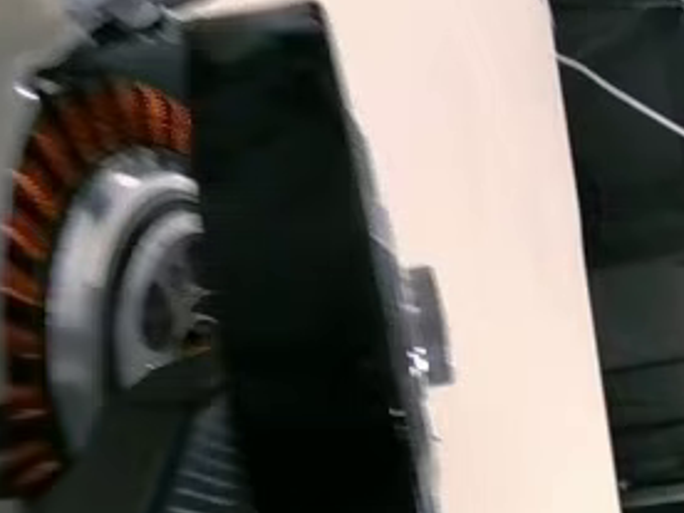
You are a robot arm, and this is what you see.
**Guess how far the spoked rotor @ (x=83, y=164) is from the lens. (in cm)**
11.2 centimetres

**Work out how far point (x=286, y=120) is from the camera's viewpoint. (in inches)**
3.8 inches

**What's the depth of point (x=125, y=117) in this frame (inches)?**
4.8 inches

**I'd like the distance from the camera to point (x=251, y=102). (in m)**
0.097 metres

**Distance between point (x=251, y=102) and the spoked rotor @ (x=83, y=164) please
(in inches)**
1.0 inches

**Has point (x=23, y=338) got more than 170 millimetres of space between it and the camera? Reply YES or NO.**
NO

